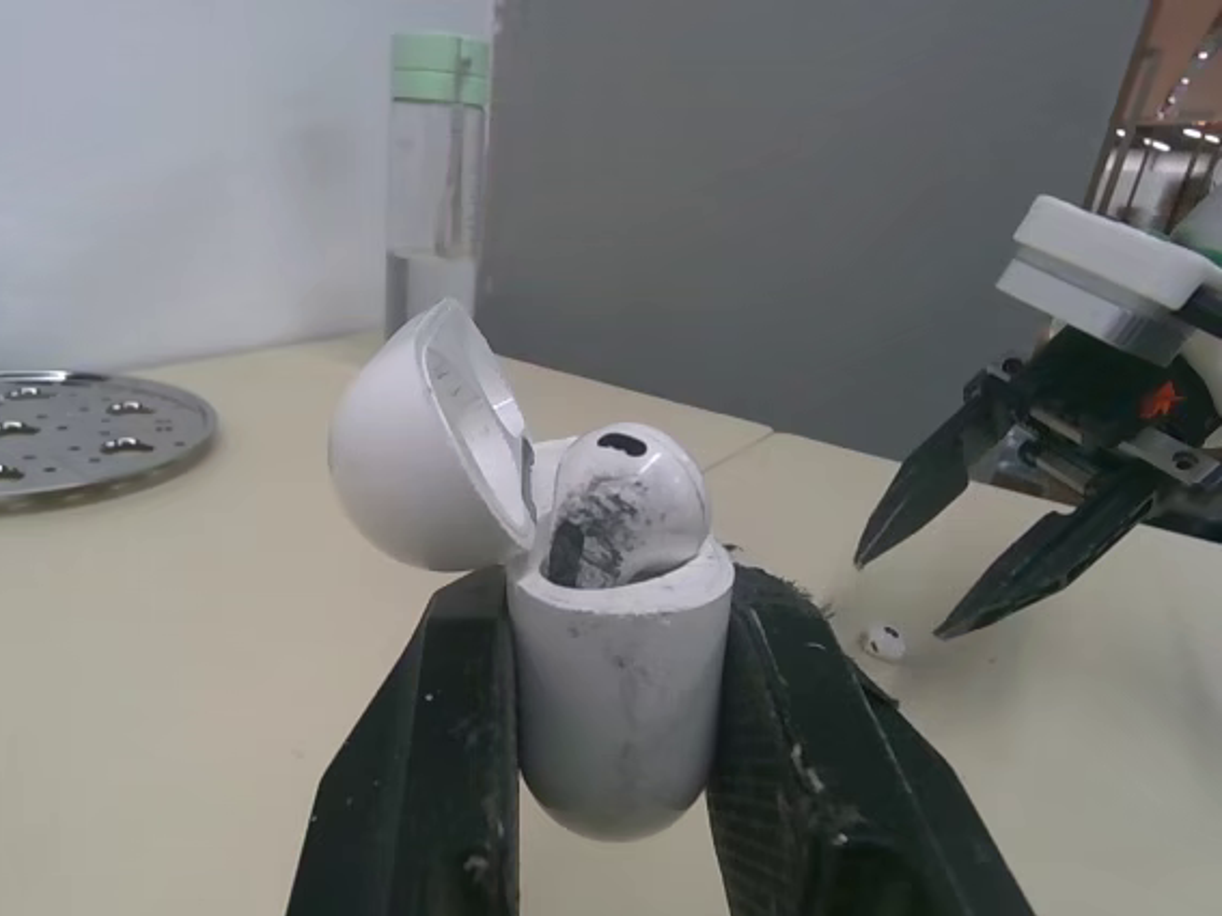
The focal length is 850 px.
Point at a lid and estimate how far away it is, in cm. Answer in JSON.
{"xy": [429, 447], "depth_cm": 7.3}
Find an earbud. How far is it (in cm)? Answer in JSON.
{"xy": [630, 505], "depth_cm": 7.3}
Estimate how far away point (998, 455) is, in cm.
29.8
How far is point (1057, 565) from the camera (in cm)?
25.9
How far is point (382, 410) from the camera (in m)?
0.074
